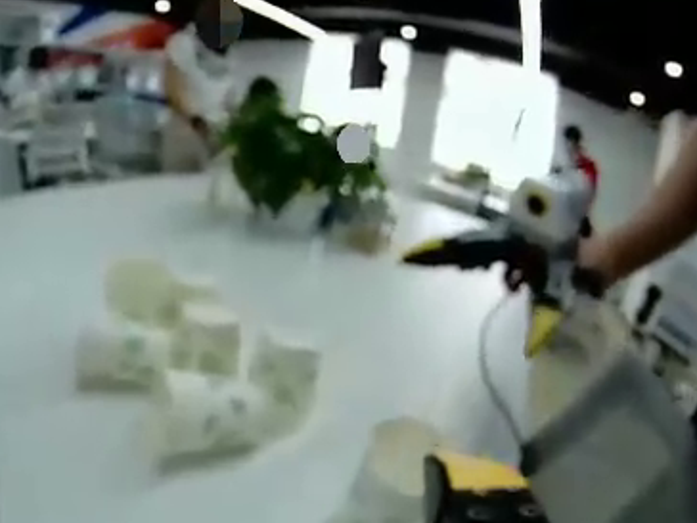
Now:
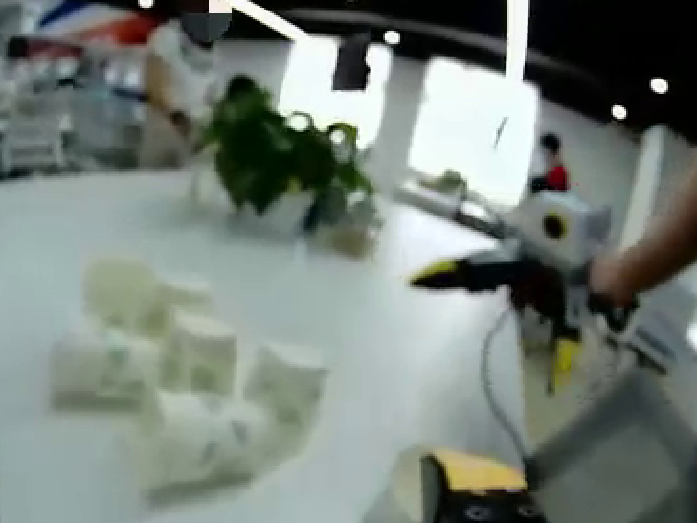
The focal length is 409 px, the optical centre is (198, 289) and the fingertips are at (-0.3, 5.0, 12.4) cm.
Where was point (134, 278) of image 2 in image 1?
[150, 276]
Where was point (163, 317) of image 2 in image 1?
[176, 310]
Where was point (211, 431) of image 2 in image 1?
[211, 407]
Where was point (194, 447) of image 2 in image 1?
[196, 422]
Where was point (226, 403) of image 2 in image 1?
[228, 382]
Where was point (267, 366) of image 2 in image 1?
[266, 349]
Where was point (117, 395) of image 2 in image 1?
[133, 378]
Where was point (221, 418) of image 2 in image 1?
[221, 395]
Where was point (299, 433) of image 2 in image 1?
[296, 412]
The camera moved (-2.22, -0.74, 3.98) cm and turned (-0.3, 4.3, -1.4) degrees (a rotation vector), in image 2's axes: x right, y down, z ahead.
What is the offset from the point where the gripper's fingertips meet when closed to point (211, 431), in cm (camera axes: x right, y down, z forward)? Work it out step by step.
In image 1: (211, 407)
Lens distortion: small
With the camera's turn undone = (211, 407) rotated by (0.3, -4.3, 1.4) degrees = (177, 405)
Parallax in x = 177 - 211 = -34 px
Pixels from centre = 177 - 198 = -21 px
Depth = (focal length * move right - pixels from centre * move ahead) / parallax = (409 * (-2.22) - (-21) * 3.98) / (-34) = (-907.98 - (-83.58)) / (-34) = -824.4 / (-34) = 24.2 cm
Right of the camera: about 0.8 cm
Down from the camera: about 8.8 cm
From the fingertips = (right, down, depth) - fingertips = (0.8, 8.8, 24.2) - (-0.3, 5.0, 12.4) = (1.1, 3.8, 11.8) cm
Between the fingers? no
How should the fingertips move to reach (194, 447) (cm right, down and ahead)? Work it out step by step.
In image 1: (196, 422)
Lens distortion: small
With the camera's turn undone = (196, 422) rotated by (0.3, -4.3, 1.4) degrees = (162, 420)
Parallax in x = 162 - 194 = -32 px
Pixels from centre = 162 - 198 = -36 px
Depth = (focal length * move right - pixels from centre * move ahead) / parallax = (409 * (-2.22) - (-36) * 3.98) / (-32) = (-907.98 - (-143.28)) / (-32) = -764.7 / (-32) = 23.9 cm
Right of the camera: about -0.3 cm
Down from the camera: about 9.7 cm
From the fingertips = (right, down, depth) - fingertips = (-0.3, 9.7, 23.9) - (-0.3, 5.0, 12.4) = (0.0, 4.7, 11.5) cm
Between the fingers? no
